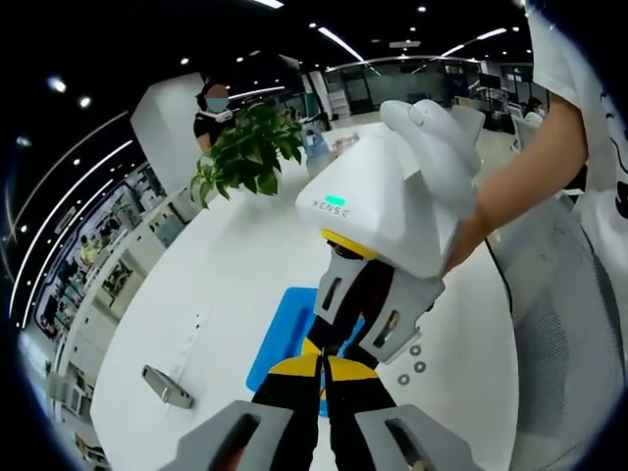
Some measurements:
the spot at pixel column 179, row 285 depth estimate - 52.2 cm
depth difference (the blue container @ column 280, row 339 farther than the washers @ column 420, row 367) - 6.3 cm
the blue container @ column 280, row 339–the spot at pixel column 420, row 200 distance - 27.6 cm
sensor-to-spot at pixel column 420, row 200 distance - 7.1 cm
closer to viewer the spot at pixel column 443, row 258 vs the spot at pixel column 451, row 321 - The spot at pixel column 443, row 258
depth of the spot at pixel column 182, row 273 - 56.2 cm
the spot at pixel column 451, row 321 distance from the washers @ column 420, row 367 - 8.2 cm
